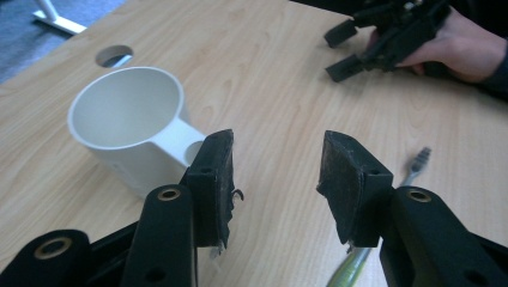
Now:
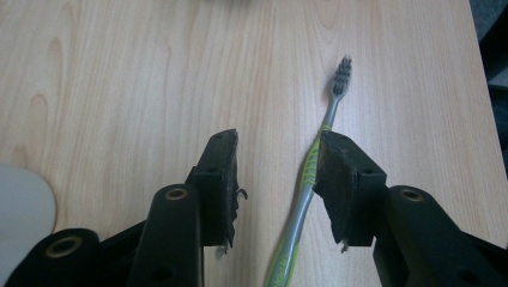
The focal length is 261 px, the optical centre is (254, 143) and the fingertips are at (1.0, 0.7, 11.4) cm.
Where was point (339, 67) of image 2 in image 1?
[420, 152]
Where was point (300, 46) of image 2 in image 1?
[391, 132]
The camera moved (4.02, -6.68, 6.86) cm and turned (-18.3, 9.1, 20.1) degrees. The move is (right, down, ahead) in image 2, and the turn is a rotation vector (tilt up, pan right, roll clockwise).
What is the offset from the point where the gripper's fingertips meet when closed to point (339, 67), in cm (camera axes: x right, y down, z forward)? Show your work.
In image 1: (420, 152)
Lens distortion: small
Without the rotation = (420, 152) rotated by (18.3, -9.1, -20.1) degrees = (356, 20)
Shift in y = 20 − 67 = -47 px
Pixels from centre = 20 − 143 = -123 px
Depth = (focal length × move down − pixels from centre × move ahead) ÷ shift = (261 × (-6.68) − (-123) × 6.86) ÷ (-47) = (-1743.48 − (-843.78)) ÷ (-47) = -899.7 ÷ (-47) = 19.1 cm
Right of the camera = (x − centre x) × depth ÷ focal length = (339 − 254) × 19.1 ÷ 261 = 6.2 cm
Down from the camera = (y − centre y) × depth ÷ focal length = (67 − 143) × 19.1 ÷ 261 = -5.6 cm
From the fingertips = (right, down, depth) − fingertips = (6.2, -5.6, 19.1) − (1.0, 0.7, 11.4) = (5.2, -6.3, 7.7) cm
Is that point where the fingertips would close? no
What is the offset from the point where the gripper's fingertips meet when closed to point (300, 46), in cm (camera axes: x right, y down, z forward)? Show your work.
In image 1: (391, 132)
Lens distortion: small
Without the rotation = (391, 132) rotated by (18.3, -9.1, -20.1) degrees = (325, 8)
Shift in y = 8 − 46 = -38 px
Pixels from centre = 8 − 143 = -135 px
Depth = (focal length × move down − pixels from centre × move ahead) ÷ shift = (261 × (-6.68) − (-135) × 6.86) ÷ (-38) = (-1743.48 − (-926.1)) ÷ (-38) = -817.38 ÷ (-38) = 21.5 cm
Right of the camera ≈ 3.8 cm
Down from the camera ≈ -8.1 cm
From the fingertips = (right, down, depth) − fingertips = (3.8, -8.1, 21.5) − (1.0, 0.7, 11.4) = (2.8, -8.8, 10.1) cm
Is that point where the fingertips would close? no
